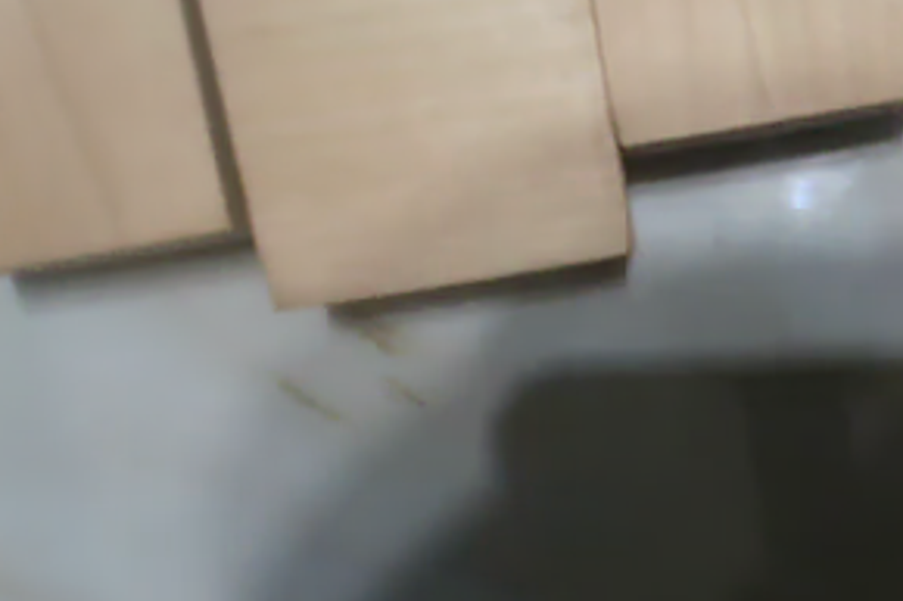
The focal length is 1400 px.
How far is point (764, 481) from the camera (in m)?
0.244
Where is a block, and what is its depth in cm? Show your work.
Pixel: (400, 20)
Edge pixels: (236, 133), (600, 65)
Span in the image = sqrt((600 - 236)^2 + (133 - 65)^2) = 370 px
True span: about 4.9 cm
Depth = focal length * true span / span in the image = 1400 * 4.9 / 370 = 18.5 cm
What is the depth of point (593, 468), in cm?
24.4
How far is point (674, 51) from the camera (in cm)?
18.4
